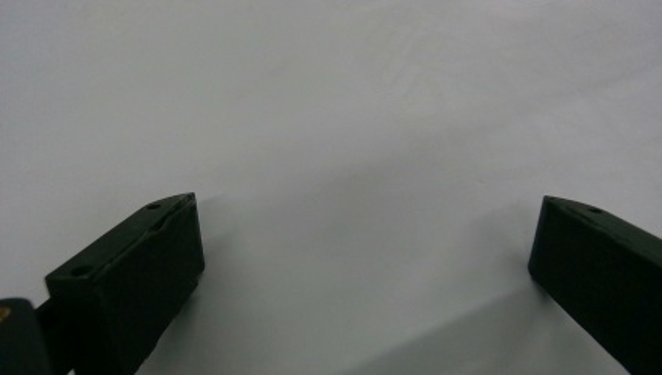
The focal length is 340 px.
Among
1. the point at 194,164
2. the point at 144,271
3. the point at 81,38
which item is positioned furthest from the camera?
the point at 81,38

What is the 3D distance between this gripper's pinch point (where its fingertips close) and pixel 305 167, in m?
0.023

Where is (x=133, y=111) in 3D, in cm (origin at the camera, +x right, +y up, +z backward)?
(-7.4, 2.8, -12.6)

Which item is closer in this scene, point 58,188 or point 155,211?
point 155,211

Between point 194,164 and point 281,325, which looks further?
point 194,164

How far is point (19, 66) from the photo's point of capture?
0.136 metres

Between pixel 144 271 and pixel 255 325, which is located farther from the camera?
pixel 255 325

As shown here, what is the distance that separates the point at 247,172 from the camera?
0.114m

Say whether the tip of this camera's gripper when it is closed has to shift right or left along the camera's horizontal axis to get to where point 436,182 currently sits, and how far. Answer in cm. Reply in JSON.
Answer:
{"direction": "right", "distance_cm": 2.5}

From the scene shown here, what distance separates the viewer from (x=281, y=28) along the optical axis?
144mm

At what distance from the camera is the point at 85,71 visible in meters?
0.135

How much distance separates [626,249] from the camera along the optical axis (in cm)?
6.2

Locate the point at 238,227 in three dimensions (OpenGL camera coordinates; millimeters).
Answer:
(-29, -12, -105)

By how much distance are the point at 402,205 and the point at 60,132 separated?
0.408 ft

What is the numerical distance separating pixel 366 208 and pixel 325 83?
0.176ft

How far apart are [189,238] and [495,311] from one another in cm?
8.3

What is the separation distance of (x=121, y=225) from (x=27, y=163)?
0.261 ft

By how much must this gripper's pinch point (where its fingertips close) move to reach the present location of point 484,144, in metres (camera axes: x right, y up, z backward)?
(0.044, 0.023, -0.004)

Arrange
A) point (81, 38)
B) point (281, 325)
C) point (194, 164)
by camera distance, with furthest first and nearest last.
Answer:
point (81, 38)
point (194, 164)
point (281, 325)

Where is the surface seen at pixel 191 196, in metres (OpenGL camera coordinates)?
(-0.035, -0.002, -0.084)

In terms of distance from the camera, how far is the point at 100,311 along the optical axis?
55mm

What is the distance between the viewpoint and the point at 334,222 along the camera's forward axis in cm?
10.6

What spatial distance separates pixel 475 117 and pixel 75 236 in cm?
13.9

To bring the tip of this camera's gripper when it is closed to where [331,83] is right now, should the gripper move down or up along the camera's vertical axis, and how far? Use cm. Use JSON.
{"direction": "up", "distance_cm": 4.8}

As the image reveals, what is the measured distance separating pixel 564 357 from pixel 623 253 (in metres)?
0.042

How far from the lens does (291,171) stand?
0.374 feet

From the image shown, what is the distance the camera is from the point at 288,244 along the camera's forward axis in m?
0.103
